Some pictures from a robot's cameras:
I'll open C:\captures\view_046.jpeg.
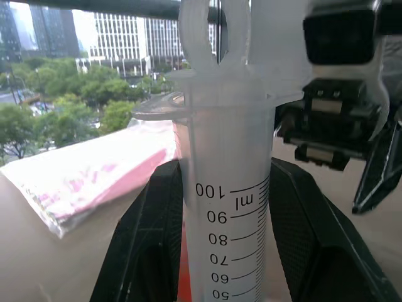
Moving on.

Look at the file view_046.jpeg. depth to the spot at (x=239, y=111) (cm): 7.9
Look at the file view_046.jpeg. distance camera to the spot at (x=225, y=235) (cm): 9.1
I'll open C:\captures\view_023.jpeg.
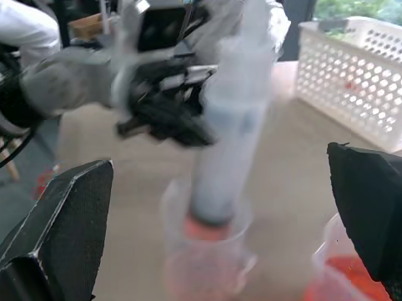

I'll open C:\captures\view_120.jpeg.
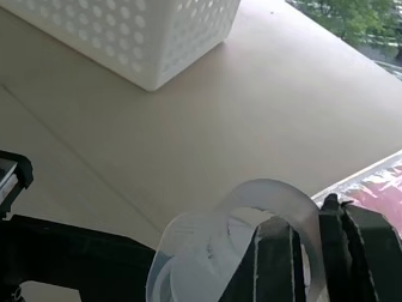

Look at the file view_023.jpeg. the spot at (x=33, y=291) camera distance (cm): 6.1
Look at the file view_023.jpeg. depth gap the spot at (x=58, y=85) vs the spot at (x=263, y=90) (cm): 9.4
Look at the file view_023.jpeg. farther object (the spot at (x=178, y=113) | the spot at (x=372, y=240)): spot at (x=178, y=113)
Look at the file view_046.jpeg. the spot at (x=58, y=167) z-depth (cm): 44.8
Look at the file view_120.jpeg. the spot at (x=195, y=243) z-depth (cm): 11.7
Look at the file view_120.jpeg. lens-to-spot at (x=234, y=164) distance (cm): 38.0
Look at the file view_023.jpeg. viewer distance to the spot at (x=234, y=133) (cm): 23.7
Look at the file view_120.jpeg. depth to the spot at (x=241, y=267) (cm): 7.5
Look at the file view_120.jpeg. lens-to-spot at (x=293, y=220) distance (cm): 8.9
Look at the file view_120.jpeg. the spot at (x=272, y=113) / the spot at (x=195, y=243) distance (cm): 33.3
